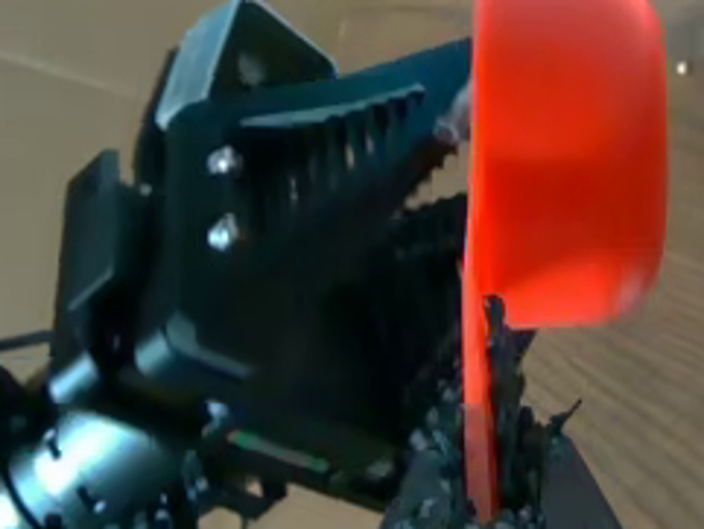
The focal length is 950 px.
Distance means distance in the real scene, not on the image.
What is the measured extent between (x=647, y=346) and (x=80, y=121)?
2.006 feet

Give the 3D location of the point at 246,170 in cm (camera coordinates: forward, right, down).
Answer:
(20.2, -2.1, -2.0)

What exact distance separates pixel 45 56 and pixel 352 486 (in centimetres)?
74.0

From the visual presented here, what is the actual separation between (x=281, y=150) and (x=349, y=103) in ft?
0.057

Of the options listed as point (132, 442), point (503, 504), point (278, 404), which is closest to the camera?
point (503, 504)

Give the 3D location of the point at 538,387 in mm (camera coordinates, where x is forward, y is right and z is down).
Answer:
(529, 105, 68)

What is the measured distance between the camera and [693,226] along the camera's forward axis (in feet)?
1.467

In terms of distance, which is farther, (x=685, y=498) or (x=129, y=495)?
(x=685, y=498)

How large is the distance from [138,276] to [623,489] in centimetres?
32.3

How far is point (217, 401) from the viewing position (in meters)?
0.199

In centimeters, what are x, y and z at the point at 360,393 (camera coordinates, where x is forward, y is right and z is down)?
(21.8, 0.3, 2.8)

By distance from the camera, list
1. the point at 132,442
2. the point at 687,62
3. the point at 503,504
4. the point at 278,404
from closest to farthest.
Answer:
the point at 503,504 < the point at 278,404 < the point at 132,442 < the point at 687,62

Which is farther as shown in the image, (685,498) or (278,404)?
(685,498)

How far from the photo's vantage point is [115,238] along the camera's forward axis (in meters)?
0.202

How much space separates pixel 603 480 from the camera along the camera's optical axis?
46.6cm

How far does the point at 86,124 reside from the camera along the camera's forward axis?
89.6 cm

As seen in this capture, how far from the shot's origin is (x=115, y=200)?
0.688 feet

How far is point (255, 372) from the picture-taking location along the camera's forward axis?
0.194 meters

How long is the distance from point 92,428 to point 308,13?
77.1 centimetres

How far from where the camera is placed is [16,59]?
867mm

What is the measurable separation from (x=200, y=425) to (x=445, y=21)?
0.590m

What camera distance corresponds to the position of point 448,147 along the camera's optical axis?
7.22 inches

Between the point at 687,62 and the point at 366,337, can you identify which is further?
the point at 687,62
